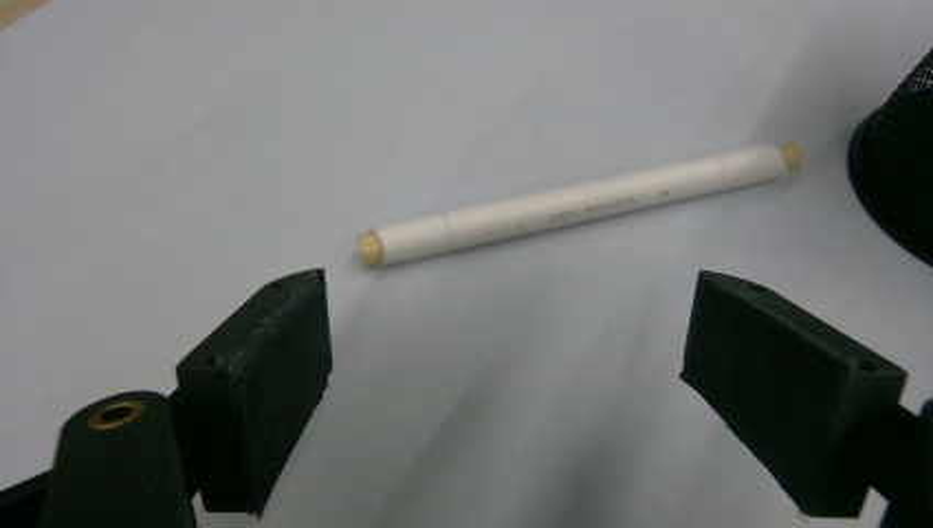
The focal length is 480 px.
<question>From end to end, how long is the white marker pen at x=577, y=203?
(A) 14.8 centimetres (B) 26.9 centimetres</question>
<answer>(A) 14.8 centimetres</answer>
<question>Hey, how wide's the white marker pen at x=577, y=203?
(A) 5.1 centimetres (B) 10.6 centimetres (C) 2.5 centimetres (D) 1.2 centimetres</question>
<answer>(D) 1.2 centimetres</answer>
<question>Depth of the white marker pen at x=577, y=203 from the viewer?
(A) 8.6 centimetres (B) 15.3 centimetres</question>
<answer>(B) 15.3 centimetres</answer>
